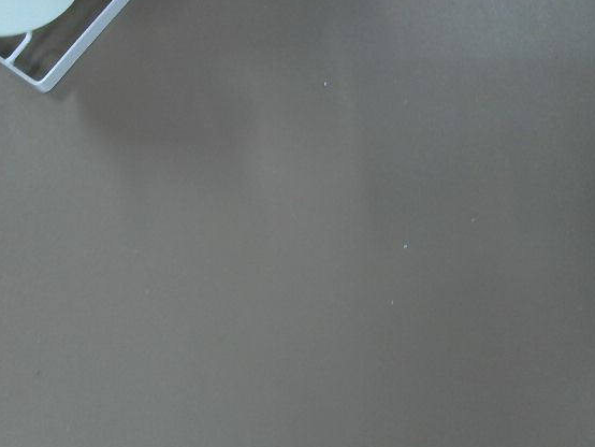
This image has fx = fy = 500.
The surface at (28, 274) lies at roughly 12.3 inches from the camera.
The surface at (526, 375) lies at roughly 13.8 inches from the camera.
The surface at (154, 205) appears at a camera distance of 12.9 inches.
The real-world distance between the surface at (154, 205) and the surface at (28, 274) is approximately 3.5 inches.
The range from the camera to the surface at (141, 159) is 13.0 inches.
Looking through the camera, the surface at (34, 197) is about 12.5 inches away.
